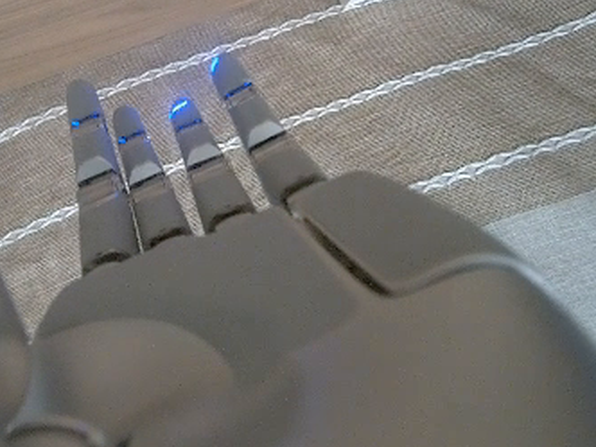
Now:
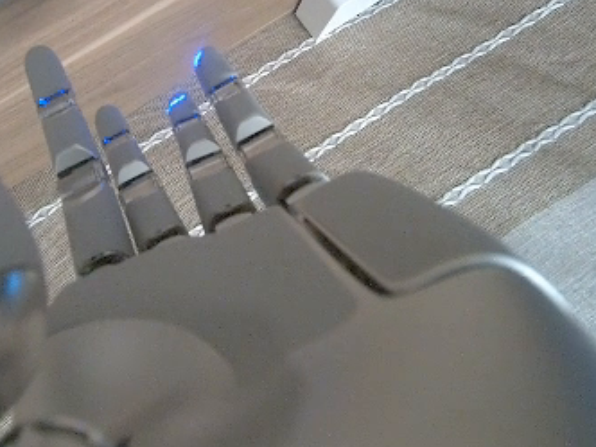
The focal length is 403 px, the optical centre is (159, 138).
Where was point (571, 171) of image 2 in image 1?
[564, 181]
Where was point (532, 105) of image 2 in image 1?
[542, 112]
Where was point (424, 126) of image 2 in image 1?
[430, 110]
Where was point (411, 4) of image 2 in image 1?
out of view
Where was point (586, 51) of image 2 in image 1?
out of view
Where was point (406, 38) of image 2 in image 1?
[433, 23]
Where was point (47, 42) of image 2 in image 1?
out of view
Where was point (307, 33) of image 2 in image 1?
out of view
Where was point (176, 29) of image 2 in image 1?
out of view
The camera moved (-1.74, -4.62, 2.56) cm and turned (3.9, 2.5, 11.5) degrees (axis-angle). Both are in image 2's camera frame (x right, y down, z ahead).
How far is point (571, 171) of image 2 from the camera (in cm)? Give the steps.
In image 1: (564, 181)
Lens distortion: small
Without the rotation = (564, 181) rotated by (-3.9, -2.5, -11.5) degrees = (534, 129)
Disparity in y = 129 − 171 = -42 px
Pixels from centre = 129 − 138 = -9 px
Depth = (focal length × move down − pixels from centre × move ahead) / disparity = (403 × (-4.62) − (-9) × 2.56) / (-42) = (-1861.86 − (-23.04)) / (-42) = -1838.82 / (-42) = 43.8 cm
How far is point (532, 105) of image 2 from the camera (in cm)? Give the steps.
In image 1: (542, 112)
Lens distortion: small
Without the rotation = (542, 112) rotated by (-3.9, -2.5, -11.5) degrees = (498, 69)
Disparity in y = 69 − 105 = -36 px
Pixels from centre = 69 − 138 = -69 px
Depth = (focal length × move down − pixels from centre × move ahead) / disparity = (403 × (-4.62) − (-69) × 2.56) / (-36) = (-1861.86 − (-176.64)) / (-36) = -1685.22 / (-36) = 46.8 cm
